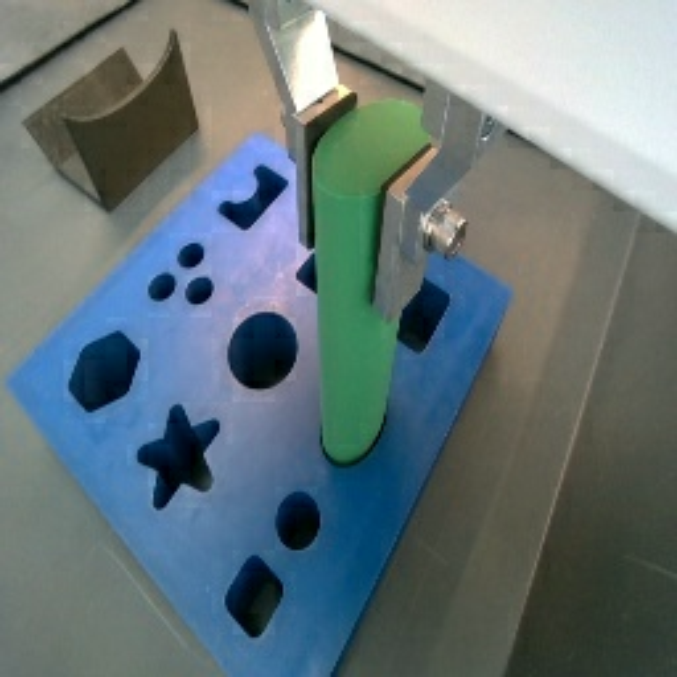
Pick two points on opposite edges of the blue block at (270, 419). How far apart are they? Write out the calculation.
Actual size ≈ 22.9 cm
Edge pixels: (83, 305), (410, 505)
Size in pixels = √((410 - 83)² + (505 - 305)²) = 383 px
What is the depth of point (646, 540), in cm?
18.7
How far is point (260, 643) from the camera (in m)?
0.19
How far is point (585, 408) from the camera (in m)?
0.29
